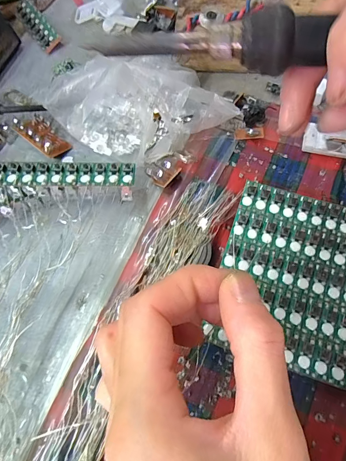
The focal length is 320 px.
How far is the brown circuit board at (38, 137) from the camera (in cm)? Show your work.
Opposite edges: (16, 117), (63, 155)
True span ≈ 4.9 cm
Span in pixels = √((63 − 16)² + (155 − 117)²) = 60 px
Depth = focal length × true span ÷ span in pixels = 320 × 4.9 ÷ 60 = 26.1 cm
